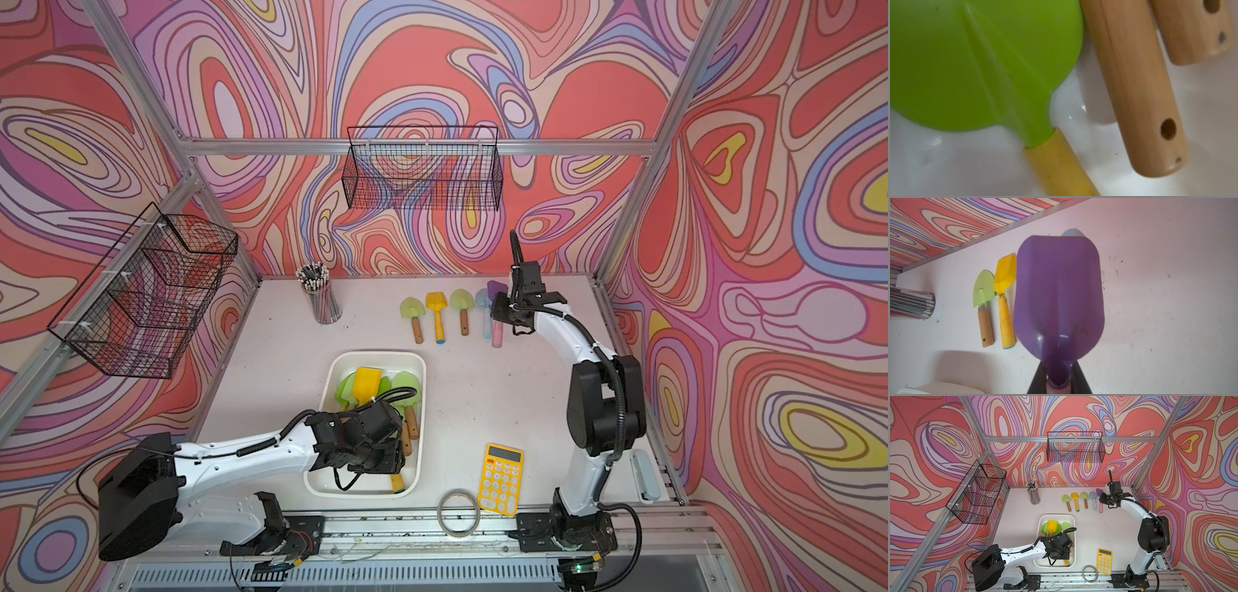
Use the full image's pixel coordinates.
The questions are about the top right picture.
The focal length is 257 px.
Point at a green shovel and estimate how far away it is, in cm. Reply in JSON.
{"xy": [926, 0], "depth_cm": 8.0}
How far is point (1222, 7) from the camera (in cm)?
7.7
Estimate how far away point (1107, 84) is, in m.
0.088
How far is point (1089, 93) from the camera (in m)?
0.111
